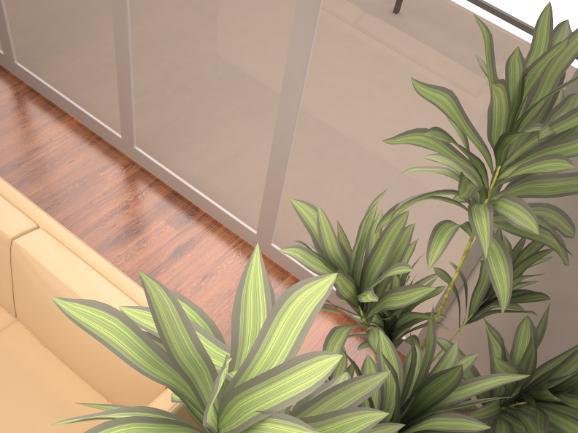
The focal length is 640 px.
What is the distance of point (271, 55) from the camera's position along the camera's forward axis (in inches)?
109

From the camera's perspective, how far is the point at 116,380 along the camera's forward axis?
90.7 inches

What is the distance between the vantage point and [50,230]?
247cm

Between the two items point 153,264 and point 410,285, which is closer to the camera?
point 410,285

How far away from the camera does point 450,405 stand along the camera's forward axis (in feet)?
5.12

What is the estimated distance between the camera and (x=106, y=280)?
2335mm

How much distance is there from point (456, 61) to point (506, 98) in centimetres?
70

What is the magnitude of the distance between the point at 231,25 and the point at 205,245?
4.04ft

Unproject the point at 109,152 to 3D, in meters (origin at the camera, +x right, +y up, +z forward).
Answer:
(-1.07, 0.37, 3.93)

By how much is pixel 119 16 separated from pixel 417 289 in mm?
2219

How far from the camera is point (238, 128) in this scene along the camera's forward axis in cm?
314

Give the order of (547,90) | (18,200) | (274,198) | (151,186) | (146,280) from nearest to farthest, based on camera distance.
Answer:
(146,280) < (547,90) < (18,200) < (274,198) < (151,186)

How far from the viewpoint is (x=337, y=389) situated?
3.41 ft

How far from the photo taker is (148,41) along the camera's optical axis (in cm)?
322

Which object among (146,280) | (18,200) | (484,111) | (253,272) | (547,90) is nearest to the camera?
(146,280)

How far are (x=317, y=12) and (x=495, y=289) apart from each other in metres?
1.31

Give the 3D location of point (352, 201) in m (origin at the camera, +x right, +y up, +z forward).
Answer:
(0.28, 0.06, 2.91)

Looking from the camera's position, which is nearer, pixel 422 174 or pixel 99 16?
pixel 422 174

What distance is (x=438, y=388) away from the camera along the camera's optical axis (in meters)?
1.49

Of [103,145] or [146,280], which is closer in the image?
[146,280]

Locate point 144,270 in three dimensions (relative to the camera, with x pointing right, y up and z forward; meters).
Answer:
(-0.76, -0.28, 3.39)

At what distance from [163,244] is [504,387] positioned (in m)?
2.21

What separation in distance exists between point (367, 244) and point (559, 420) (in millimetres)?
752
